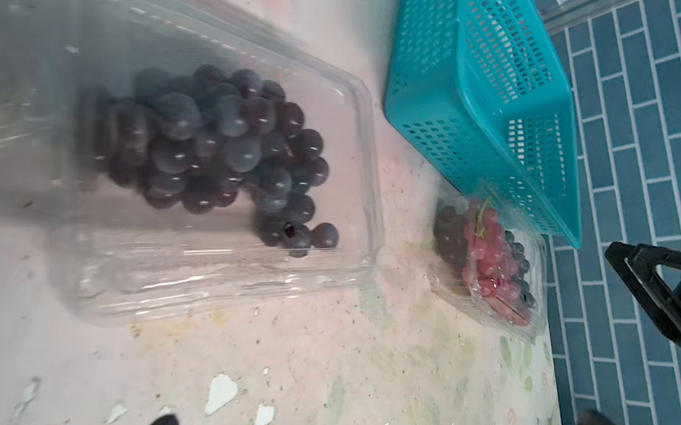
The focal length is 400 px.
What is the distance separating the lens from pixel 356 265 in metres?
0.339

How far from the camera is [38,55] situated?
0.199 meters

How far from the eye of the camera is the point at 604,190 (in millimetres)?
673

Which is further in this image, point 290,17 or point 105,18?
point 290,17

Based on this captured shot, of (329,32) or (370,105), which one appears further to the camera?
(370,105)

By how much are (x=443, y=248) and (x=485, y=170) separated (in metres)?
0.090

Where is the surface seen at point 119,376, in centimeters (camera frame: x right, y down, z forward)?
(-10.6, 7.4, 21.0)

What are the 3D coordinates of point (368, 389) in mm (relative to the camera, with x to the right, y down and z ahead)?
(25, 134, 332)

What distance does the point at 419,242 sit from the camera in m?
0.411

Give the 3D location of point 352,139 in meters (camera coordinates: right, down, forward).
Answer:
(0.012, -0.061, 0.353)

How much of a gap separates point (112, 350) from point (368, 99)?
272mm

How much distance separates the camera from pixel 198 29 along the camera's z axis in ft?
0.849

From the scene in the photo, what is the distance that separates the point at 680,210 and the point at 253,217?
2.275 ft

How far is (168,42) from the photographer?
0.800 ft

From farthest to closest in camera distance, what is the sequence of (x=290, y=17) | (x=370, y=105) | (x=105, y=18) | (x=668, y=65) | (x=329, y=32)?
(x=668, y=65)
(x=370, y=105)
(x=329, y=32)
(x=290, y=17)
(x=105, y=18)

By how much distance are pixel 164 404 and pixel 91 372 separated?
0.040m

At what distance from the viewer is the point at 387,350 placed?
35.4 cm

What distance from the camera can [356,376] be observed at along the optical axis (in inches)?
12.74

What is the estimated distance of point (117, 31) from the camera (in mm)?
224

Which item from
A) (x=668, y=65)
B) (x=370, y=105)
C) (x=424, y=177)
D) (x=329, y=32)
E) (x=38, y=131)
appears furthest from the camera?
(x=668, y=65)

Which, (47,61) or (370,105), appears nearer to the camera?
(47,61)

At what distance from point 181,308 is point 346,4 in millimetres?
286

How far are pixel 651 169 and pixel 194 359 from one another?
0.737 m
